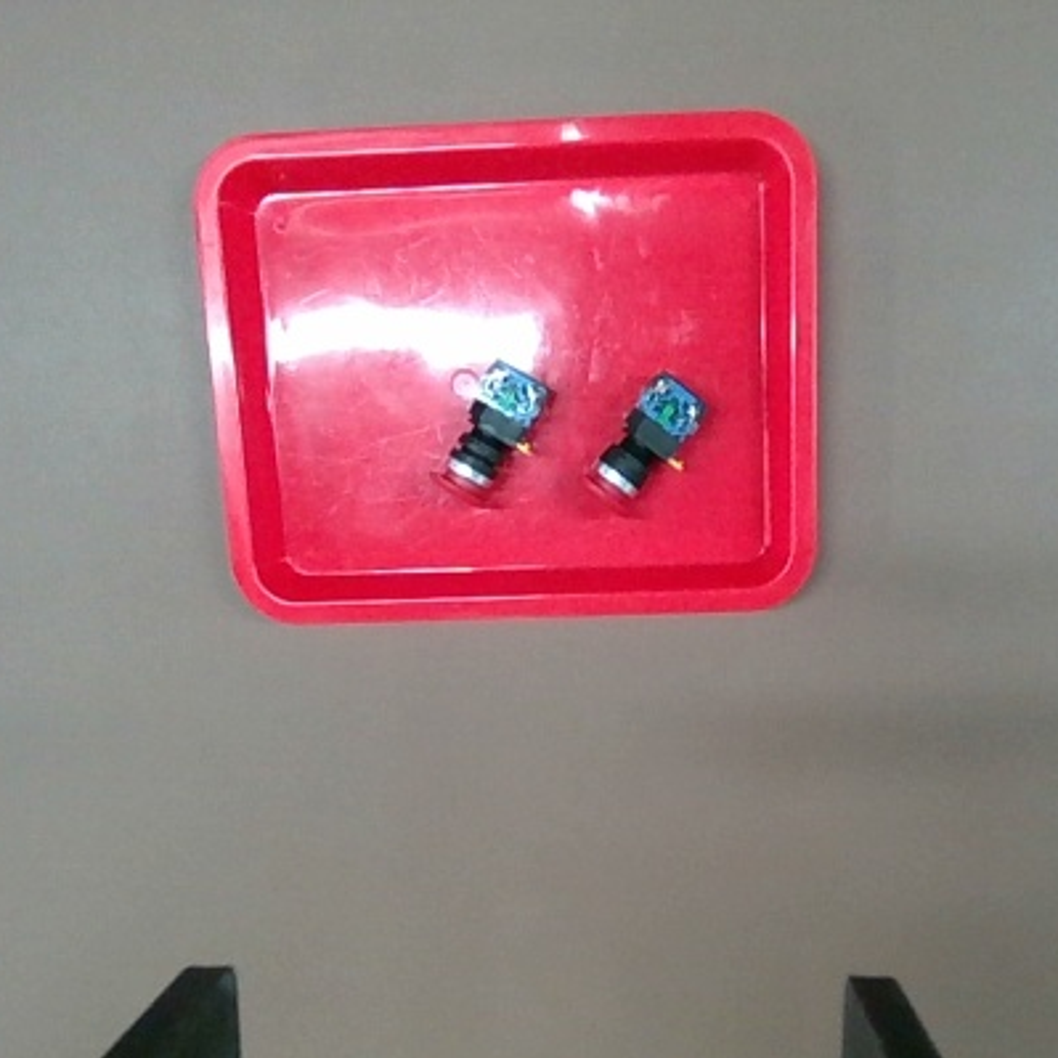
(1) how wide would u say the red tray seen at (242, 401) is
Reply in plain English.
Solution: Roughly 330 mm.
